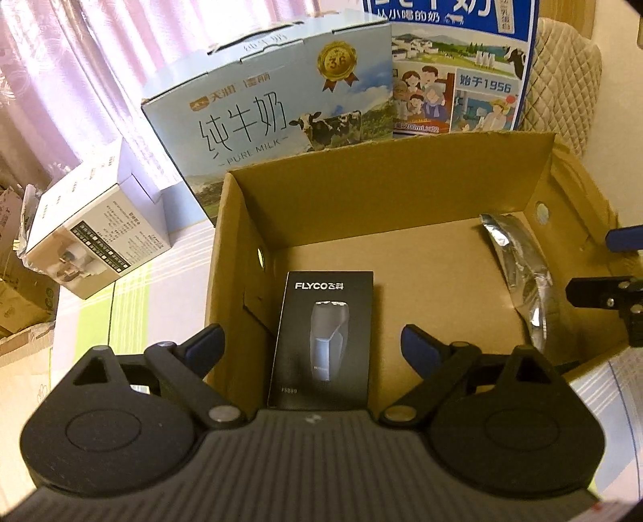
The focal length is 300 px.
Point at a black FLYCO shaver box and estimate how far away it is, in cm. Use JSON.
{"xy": [320, 368], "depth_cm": 22.6}
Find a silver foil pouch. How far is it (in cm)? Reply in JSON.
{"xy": [534, 294], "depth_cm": 21.5}
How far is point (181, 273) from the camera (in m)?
0.359
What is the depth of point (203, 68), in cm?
23.6
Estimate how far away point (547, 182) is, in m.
0.249
